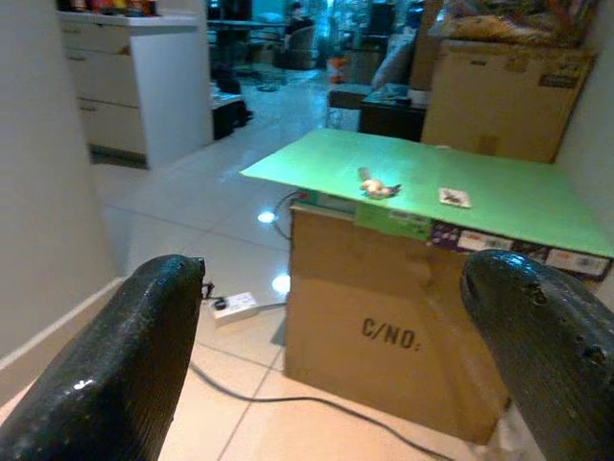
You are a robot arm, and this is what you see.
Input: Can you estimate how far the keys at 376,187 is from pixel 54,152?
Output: about 76.5 centimetres
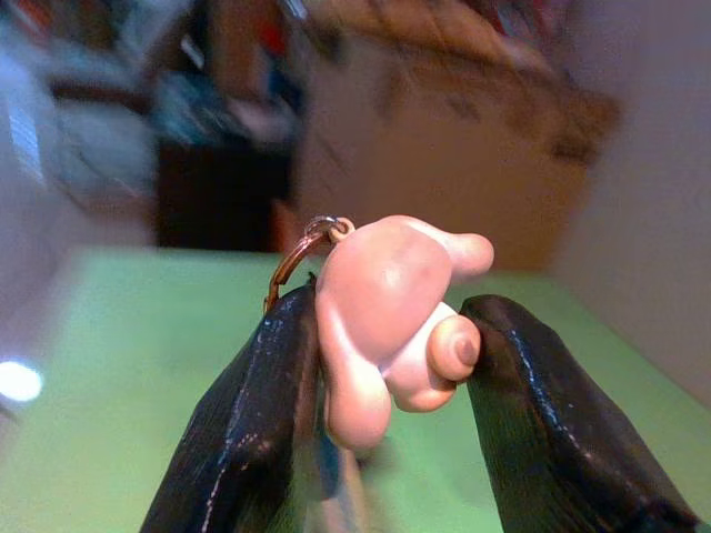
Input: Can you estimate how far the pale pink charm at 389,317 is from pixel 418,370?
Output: about 1.2 centimetres
